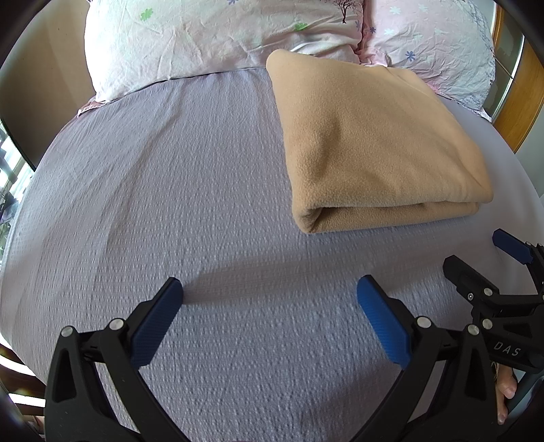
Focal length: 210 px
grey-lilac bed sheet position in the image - <169, 203>
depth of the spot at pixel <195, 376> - 3.3 in.
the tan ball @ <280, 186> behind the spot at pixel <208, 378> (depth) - No tan ball in view.
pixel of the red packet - No red packet in this image.
